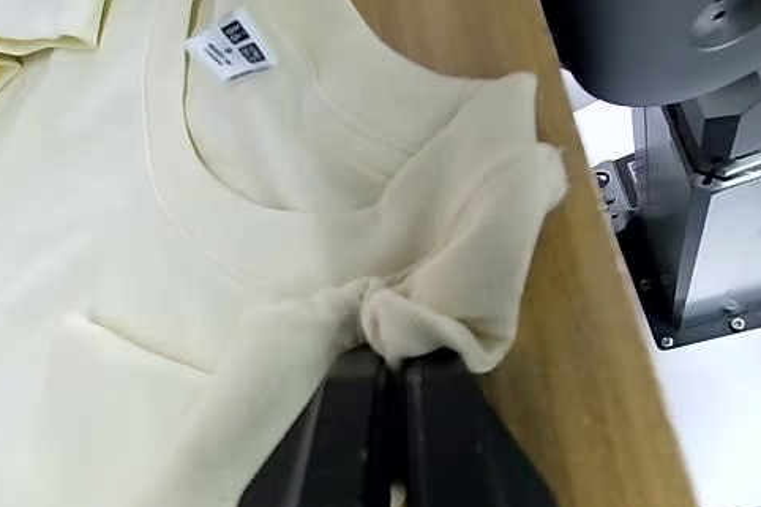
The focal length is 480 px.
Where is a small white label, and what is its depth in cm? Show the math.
Pixel: (226, 48)
Endpoints: (215, 25), (244, 74)
Span in the image = sqrt((244 - 215)^2 + (74 - 25)^2) = 57 px
Actual span: about 1.7 cm
Depth = focal length * actual span / span in the image = 480 * 1.7 / 57 = 14.3 cm
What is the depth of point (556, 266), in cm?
9.2
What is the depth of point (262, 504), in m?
0.061
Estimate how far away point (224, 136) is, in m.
0.142
